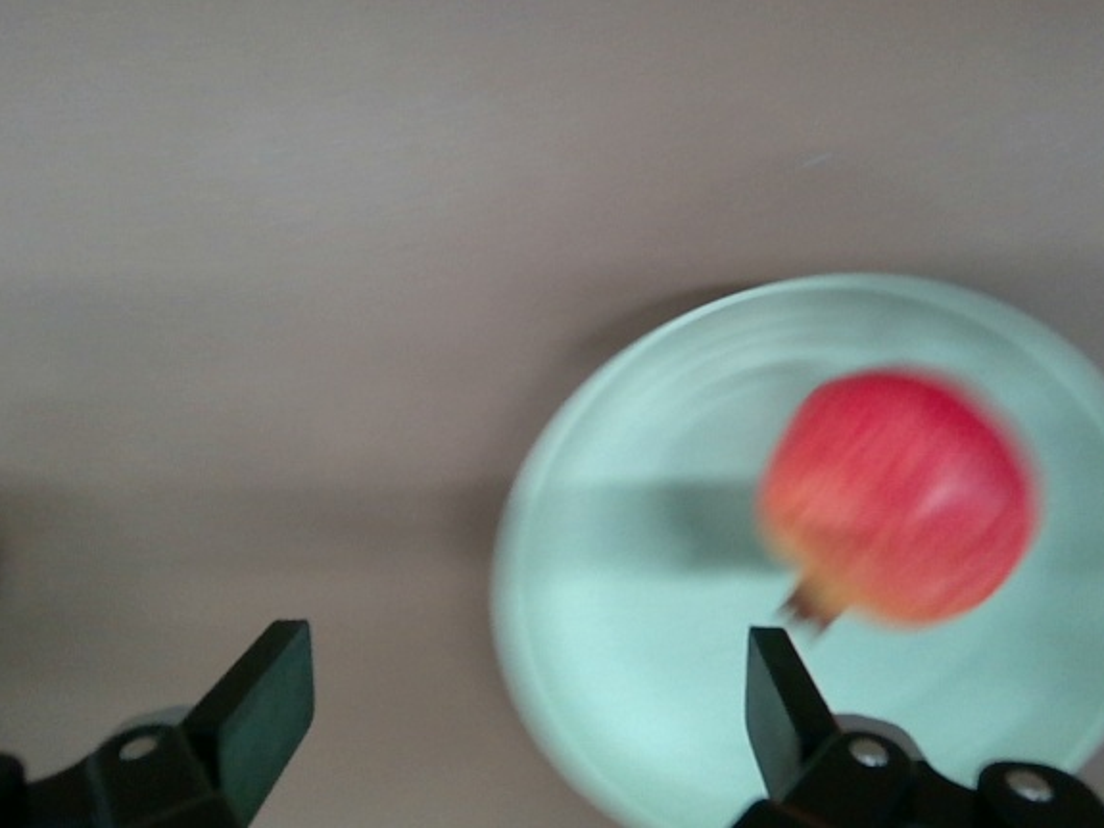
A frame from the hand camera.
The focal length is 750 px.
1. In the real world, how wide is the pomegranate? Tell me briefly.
Just about 0.079 meters.
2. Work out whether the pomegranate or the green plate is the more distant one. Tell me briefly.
The green plate is the farther one.
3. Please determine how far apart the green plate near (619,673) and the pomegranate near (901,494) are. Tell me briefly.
approx 0.139 meters
